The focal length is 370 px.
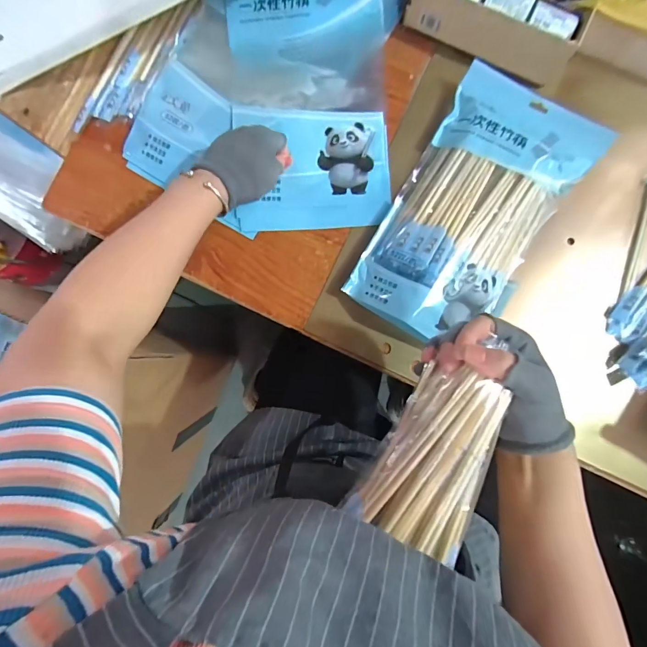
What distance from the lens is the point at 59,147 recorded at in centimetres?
46.7

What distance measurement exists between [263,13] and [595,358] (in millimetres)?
613

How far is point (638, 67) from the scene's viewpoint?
0.463 m

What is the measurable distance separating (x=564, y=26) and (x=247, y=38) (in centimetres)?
38.4

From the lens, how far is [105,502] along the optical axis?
0.208m

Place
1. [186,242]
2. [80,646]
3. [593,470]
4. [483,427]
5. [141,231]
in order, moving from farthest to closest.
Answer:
[593,470] → [186,242] → [141,231] → [483,427] → [80,646]

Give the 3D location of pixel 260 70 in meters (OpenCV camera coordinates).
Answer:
(-0.081, -0.327, 0.473)

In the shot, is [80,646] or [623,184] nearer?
[80,646]

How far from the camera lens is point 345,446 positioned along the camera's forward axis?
46.3 cm

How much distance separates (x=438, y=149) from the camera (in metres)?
0.460

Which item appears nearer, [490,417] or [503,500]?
[490,417]

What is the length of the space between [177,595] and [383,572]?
4.70 inches

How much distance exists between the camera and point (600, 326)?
46.4 centimetres

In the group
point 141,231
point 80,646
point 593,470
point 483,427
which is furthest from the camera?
point 593,470

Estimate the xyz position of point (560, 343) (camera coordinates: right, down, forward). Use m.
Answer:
(0.332, 0.027, 0.513)

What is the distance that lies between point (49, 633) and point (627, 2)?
0.721 metres

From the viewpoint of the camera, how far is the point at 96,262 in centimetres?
29.2

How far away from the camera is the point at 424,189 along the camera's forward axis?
0.449m

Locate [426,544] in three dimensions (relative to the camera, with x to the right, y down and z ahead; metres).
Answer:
(0.078, 0.168, 0.278)

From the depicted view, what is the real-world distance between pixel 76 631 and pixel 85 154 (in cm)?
52.6

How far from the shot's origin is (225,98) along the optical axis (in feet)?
1.546

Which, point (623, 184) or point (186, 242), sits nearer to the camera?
point (186, 242)

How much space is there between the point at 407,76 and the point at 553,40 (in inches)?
6.67
